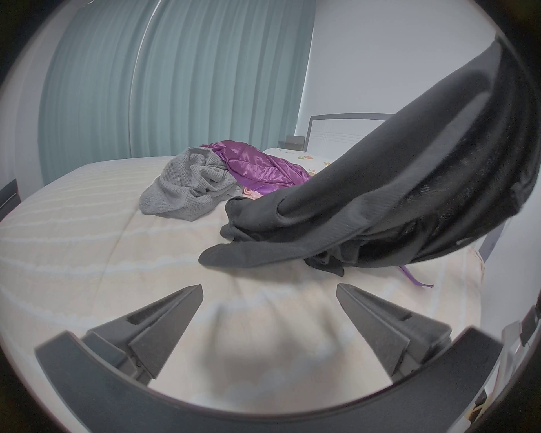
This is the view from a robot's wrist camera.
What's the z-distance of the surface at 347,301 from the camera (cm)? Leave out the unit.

7.3

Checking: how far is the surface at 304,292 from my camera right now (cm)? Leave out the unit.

15.4

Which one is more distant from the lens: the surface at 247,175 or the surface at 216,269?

surface at 247,175

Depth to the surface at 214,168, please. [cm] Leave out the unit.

29.9

